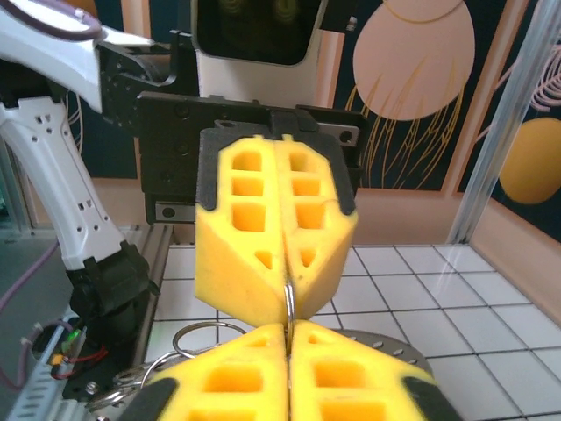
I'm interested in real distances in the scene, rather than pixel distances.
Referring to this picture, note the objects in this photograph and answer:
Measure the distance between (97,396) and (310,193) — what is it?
0.439 m

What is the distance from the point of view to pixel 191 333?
0.522 m

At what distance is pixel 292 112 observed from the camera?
0.144 metres

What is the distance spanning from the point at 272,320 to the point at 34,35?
33.4cm

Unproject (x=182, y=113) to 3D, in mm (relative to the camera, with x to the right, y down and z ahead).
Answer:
(-39, -40, 137)

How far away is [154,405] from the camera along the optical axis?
56 millimetres

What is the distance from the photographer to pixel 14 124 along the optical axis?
35.6 centimetres

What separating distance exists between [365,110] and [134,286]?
555 millimetres

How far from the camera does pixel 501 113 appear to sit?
0.755m

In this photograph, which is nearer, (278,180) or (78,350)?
(278,180)

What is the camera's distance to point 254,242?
98mm

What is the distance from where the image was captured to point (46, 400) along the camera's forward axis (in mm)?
412

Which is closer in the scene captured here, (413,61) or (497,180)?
(413,61)

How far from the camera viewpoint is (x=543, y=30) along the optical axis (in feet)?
2.205

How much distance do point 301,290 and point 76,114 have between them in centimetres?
70.6

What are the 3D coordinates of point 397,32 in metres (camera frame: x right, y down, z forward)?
(0.225, -0.350, 0.660)

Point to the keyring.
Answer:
(287,298)

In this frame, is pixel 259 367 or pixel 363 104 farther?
pixel 363 104
